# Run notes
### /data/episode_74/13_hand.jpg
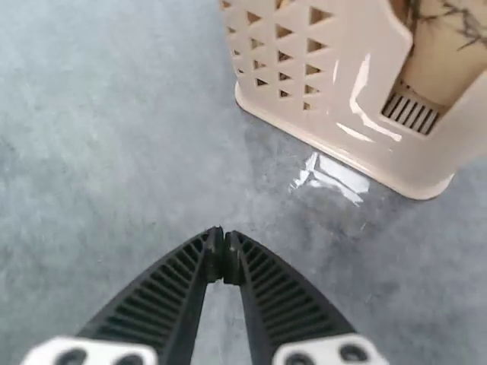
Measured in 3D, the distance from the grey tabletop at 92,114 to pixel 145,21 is 9.0 cm.
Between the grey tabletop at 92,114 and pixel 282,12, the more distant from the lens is the grey tabletop at 92,114.
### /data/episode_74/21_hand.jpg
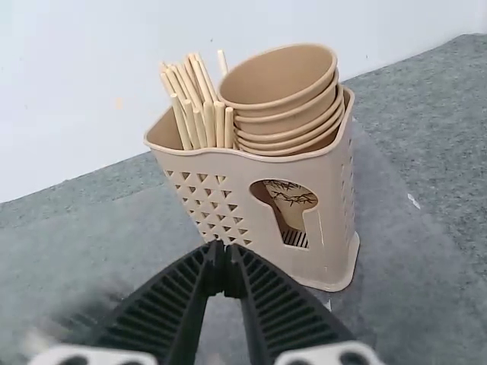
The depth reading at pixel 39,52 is 42.8 cm.
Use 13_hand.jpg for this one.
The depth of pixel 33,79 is 26.3 cm.
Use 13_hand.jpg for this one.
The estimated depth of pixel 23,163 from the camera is 23.7 cm.
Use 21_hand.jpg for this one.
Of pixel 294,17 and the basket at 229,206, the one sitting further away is pixel 294,17.
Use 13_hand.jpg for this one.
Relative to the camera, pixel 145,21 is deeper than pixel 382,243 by 7.9 cm.
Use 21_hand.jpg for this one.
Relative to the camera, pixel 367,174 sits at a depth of 40.2 cm.
